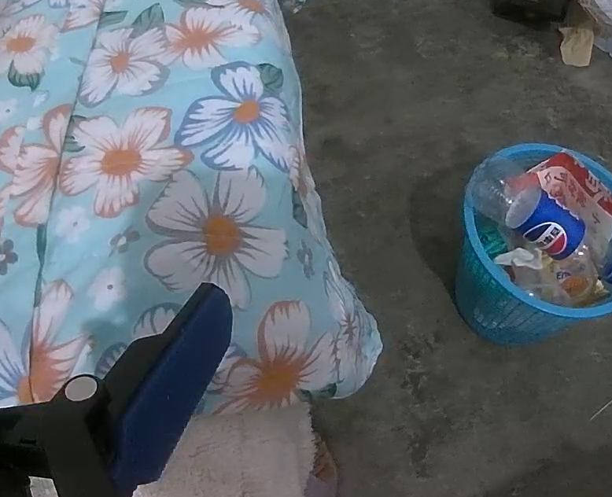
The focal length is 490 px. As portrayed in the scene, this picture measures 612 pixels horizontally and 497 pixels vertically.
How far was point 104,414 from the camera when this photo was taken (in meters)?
0.075

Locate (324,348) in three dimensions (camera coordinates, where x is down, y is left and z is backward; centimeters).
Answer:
(4.6, -0.7, -21.9)

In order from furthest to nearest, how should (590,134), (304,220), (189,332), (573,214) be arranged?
(590,134) > (573,214) > (304,220) > (189,332)

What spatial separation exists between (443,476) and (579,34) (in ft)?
3.400

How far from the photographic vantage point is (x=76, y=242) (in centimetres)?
19.6

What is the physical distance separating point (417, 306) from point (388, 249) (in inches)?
4.01

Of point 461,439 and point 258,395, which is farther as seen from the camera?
point 461,439

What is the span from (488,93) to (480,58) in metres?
0.127

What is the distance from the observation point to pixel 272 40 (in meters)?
0.277

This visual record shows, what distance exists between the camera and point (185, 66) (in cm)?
25.3

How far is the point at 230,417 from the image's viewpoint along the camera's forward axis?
0.212 metres

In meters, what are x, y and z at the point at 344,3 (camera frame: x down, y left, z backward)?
(-0.602, -0.078, -1.092)

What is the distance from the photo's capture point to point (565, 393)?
617 mm

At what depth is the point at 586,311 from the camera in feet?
1.517

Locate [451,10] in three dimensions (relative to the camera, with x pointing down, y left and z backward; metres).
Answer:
(-0.604, -0.358, -1.088)

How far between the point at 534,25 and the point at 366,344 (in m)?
1.117

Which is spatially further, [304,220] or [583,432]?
[583,432]

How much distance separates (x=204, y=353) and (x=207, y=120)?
0.499 ft

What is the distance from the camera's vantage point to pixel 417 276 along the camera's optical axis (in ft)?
2.359

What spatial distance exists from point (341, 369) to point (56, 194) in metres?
0.160

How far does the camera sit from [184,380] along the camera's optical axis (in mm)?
94

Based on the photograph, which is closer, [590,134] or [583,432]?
[583,432]

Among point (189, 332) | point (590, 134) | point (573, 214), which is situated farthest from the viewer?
point (590, 134)
